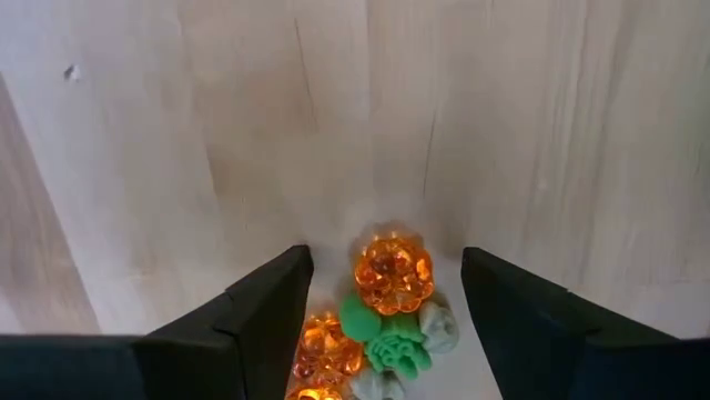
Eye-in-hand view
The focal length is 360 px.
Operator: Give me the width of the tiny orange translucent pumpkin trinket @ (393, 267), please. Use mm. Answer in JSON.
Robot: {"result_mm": 22}
